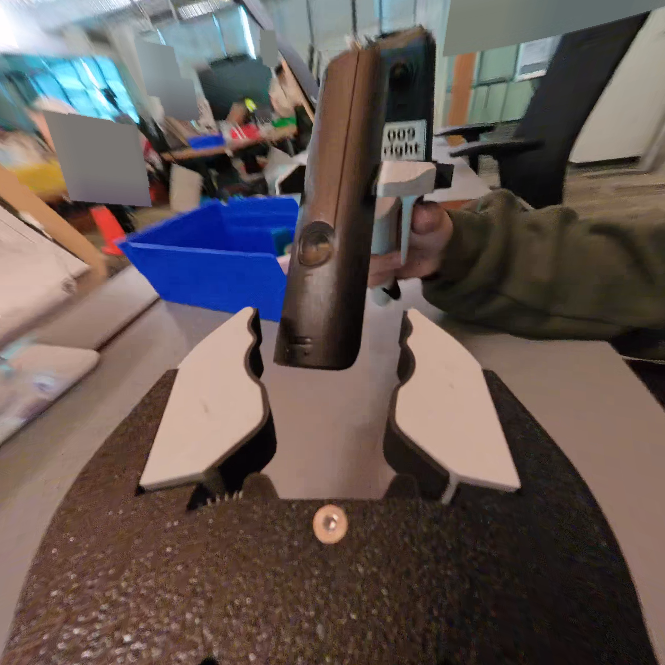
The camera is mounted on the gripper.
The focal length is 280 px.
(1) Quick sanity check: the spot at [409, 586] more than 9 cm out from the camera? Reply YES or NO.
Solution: NO
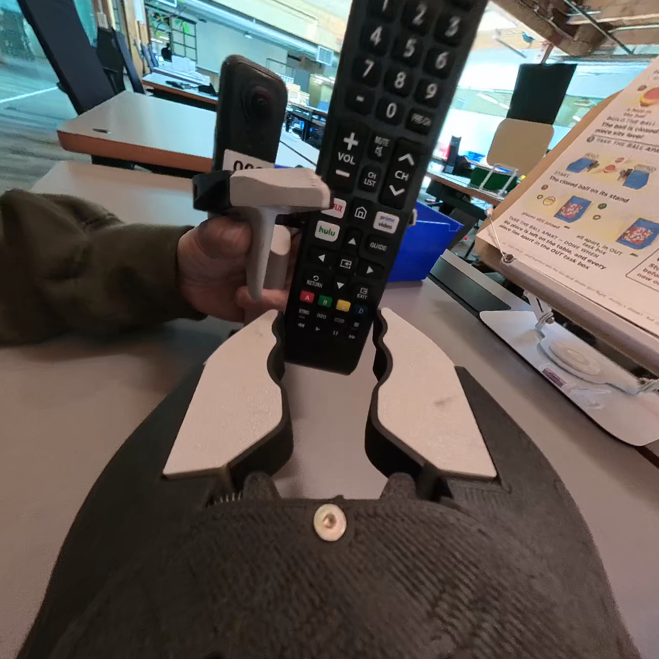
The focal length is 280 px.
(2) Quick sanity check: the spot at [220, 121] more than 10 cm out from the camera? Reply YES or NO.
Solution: YES
